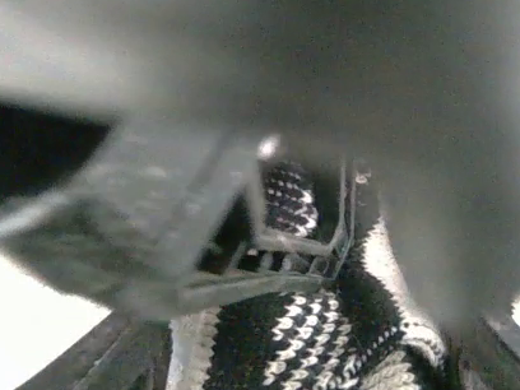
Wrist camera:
Tool tip up/down in camera frame to the striped sock at (309,351) = Down.
measured depth of the striped sock at (309,351) = 99 millimeters.
